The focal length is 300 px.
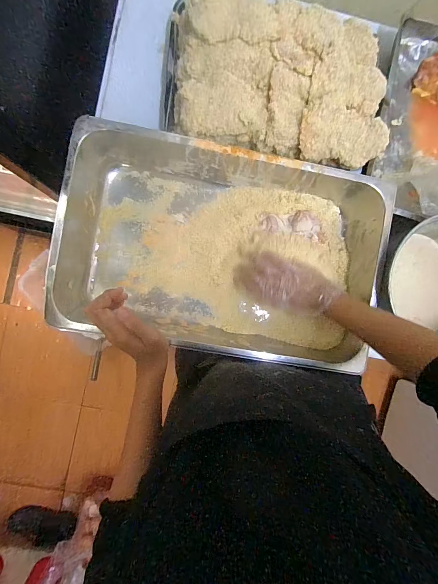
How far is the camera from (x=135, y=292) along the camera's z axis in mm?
559

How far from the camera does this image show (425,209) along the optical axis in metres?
0.50

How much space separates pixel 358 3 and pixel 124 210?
0.67 m

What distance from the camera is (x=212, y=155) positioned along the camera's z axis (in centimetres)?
47.9

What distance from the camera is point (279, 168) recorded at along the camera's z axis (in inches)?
19.25

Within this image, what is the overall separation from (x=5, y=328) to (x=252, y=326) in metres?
1.28

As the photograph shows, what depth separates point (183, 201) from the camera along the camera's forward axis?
561 mm

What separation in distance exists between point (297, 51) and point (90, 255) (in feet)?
1.59

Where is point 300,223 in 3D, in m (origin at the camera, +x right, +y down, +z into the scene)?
(0.148, -0.125, 0.543)

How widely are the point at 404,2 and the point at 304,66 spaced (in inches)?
14.80

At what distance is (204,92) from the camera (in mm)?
469

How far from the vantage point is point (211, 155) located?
1.575 ft

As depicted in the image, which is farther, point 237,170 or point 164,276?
point 164,276

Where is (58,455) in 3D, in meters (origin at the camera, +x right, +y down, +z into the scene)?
(-0.758, 0.773, 1.404)

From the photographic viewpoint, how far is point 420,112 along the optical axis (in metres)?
0.61

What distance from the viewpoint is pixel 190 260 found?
56.0cm

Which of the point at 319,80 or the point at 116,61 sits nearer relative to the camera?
the point at 319,80

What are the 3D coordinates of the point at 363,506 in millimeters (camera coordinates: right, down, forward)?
(180, 268, 370)

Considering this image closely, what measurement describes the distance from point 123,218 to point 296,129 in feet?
1.11

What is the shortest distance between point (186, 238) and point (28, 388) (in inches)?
52.60
